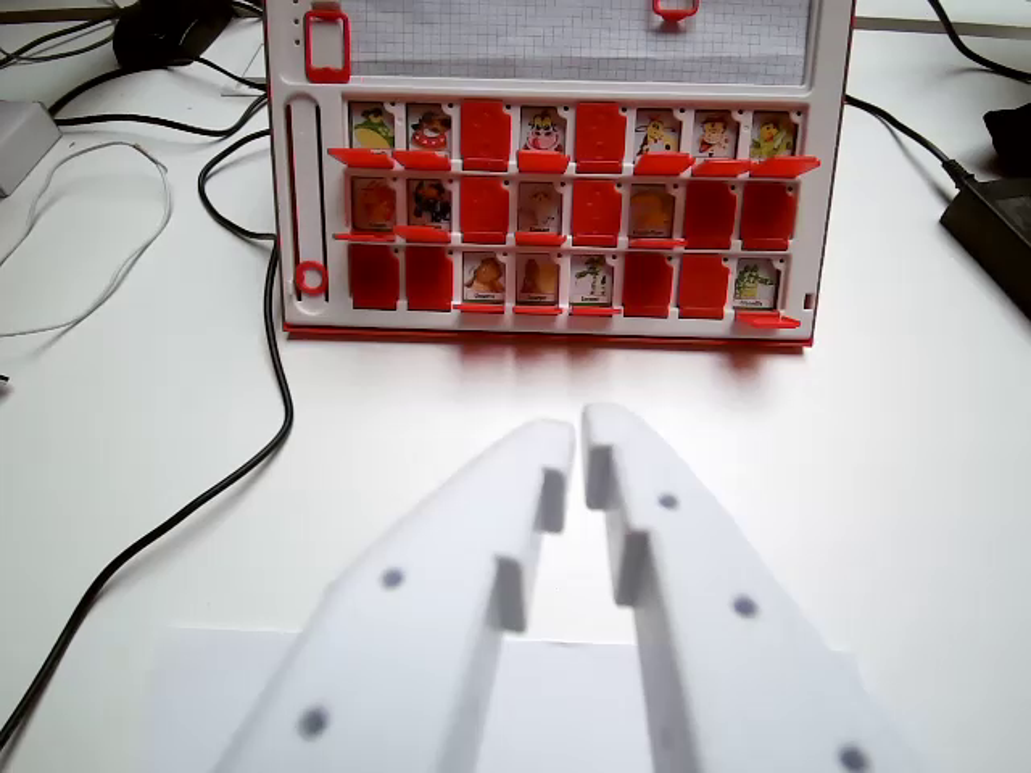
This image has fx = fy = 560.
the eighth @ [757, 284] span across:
2.4 cm
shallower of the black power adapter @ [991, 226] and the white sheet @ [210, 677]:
the white sheet
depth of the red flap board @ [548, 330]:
32.8 cm
